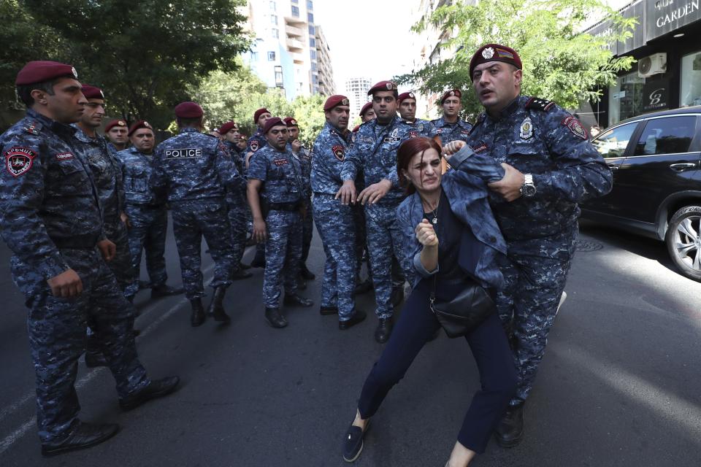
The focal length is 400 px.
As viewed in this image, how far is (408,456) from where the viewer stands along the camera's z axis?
6.95ft

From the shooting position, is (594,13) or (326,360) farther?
(594,13)

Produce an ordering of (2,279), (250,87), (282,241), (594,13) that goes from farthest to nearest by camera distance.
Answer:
(250,87) → (594,13) → (2,279) → (282,241)

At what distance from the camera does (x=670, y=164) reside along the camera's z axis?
435cm

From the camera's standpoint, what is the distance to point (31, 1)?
31.6 ft

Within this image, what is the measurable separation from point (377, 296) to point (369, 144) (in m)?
1.33

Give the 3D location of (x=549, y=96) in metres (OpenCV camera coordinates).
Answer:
(4.52, -3.11, 9.05)

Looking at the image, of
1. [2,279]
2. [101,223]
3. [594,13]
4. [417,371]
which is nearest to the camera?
[101,223]

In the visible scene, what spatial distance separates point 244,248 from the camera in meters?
7.18

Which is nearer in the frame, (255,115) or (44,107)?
(44,107)

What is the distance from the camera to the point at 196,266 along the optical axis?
4.09 metres

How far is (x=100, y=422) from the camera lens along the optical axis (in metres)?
2.57

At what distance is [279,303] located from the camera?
400 cm

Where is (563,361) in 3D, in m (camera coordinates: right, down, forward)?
(1.57, 0.95, 2.94)

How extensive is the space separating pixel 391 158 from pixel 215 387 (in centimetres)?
226

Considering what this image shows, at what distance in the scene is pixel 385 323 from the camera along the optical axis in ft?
11.5

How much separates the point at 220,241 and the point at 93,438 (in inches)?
83.0

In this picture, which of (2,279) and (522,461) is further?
(2,279)

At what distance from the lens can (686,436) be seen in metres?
2.12

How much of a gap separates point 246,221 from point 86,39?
862 cm

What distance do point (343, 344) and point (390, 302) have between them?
54cm

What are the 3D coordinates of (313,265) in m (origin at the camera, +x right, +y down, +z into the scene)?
(-0.56, 0.48, 6.06)

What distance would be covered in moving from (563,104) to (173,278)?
9322 millimetres
